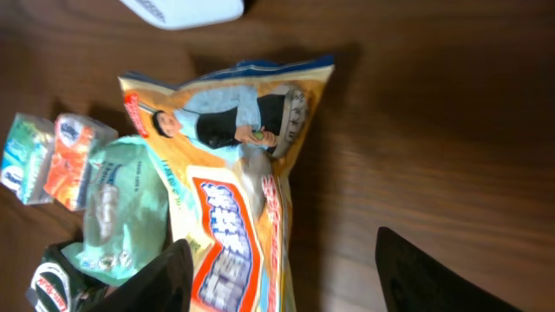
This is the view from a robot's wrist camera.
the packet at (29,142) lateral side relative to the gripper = Left
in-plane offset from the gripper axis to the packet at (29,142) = 22.3 cm left, 2.4 cm down
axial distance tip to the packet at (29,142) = 16.1 cm
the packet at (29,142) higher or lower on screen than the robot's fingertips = Higher
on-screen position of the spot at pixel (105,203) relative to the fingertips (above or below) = Above
